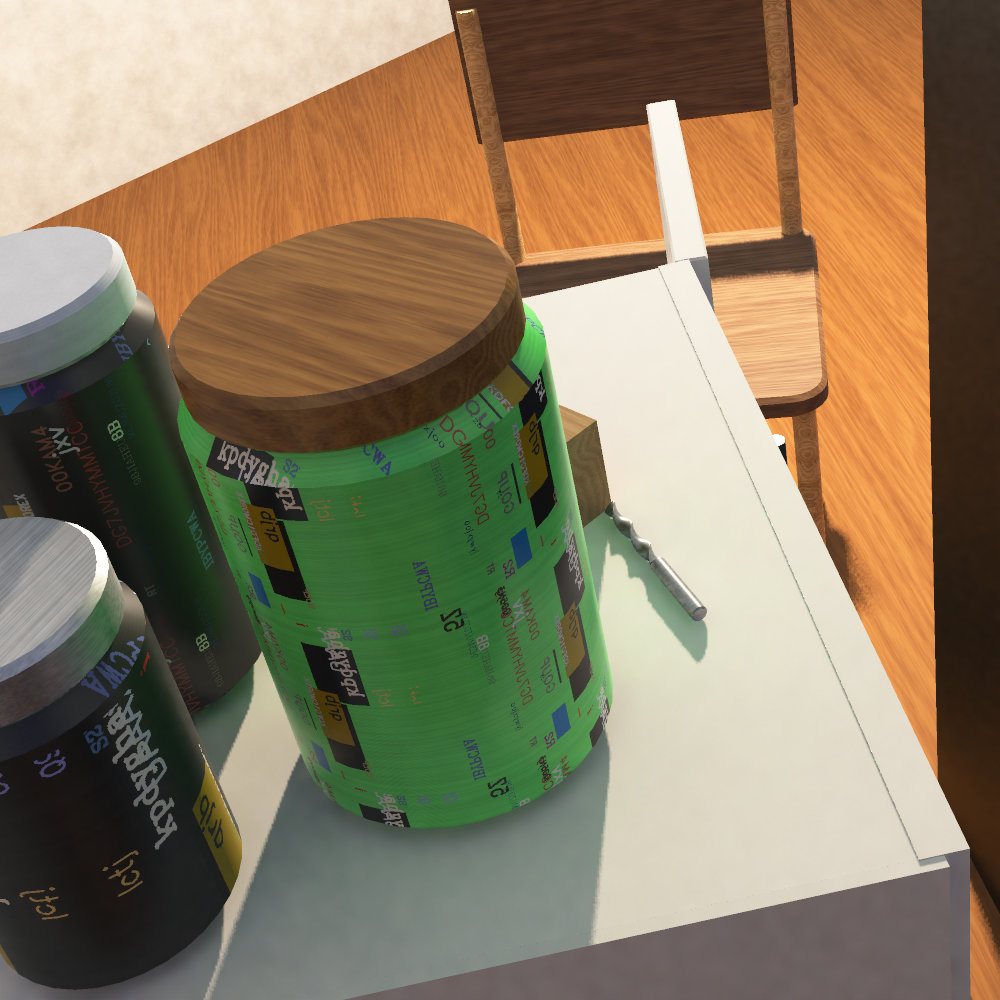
Could you estimate how far the drill bit is from the camera? 46.3cm
Please work out how wide the jar at (399, 515) is. 8.5cm
How long is it, the jar at (399, 515)? 15.5cm
